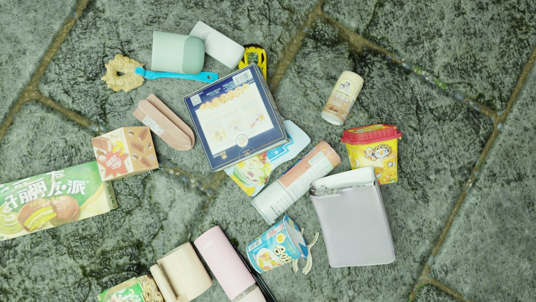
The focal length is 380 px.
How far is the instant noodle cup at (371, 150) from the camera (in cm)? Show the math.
Opposite edges: (340, 138), (401, 138)
True span parallel to the image plane ≈ 13.7 cm
Span in the image = 401 - 340 = 61 px
Distance from the camera = focal length * true span / span in the image = 380 * 13.7 / 61 = 85.3 cm
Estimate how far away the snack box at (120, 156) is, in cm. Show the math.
Opposite edges: (95, 159), (153, 145)
True span parallel to the image plane ≈ 12.7 cm
Span in the image = sqrt((153 - 95)^2 + (159 - 145)^2) = 60 px
Distance from the camera = focal length * true span / span in the image = 380 * 12.7 / 60 = 80.4 cm
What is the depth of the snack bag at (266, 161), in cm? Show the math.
Opposite edges: (237, 184), (297, 126)
True span parallel to the image plane ≈ 19.0 cm
Span in the image = sqrt((297 - 237)^2 + (184 - 126)^2) = 83 px
Distance from the camera = focal length * true span / span in the image = 380 * 19.0 / 83 = 87.0 cm
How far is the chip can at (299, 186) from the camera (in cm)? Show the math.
Opposite edges: (259, 214), (332, 148)
True span parallel to the image plane ≈ 22.0 cm
Span in the image = sqrt((332 - 259)^2 + (214 - 148)^2) = 98 px
Distance from the camera = focal length * true span / span in the image = 380 * 22.0 / 98 = 85.3 cm
